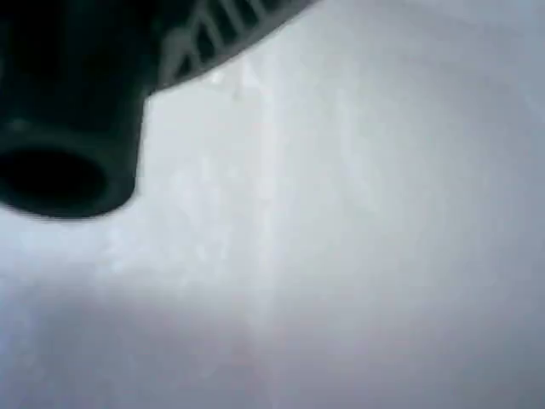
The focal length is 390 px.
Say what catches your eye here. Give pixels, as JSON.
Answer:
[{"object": "sheet", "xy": [358, 256]}, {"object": "black sleeve", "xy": [69, 112]}]

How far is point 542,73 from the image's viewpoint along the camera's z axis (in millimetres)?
145
